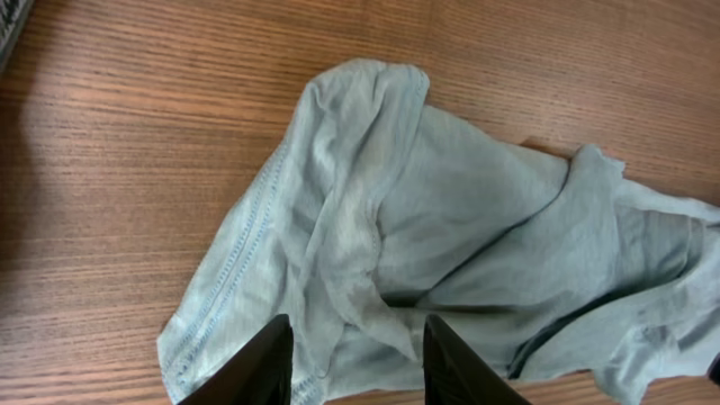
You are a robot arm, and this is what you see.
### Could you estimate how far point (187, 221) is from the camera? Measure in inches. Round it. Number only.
7

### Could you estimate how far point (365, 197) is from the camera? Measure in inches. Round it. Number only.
7

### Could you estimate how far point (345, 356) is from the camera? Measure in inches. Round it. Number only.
8

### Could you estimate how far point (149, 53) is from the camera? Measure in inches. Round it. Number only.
6

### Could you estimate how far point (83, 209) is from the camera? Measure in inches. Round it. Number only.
6

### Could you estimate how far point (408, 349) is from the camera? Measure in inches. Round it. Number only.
8

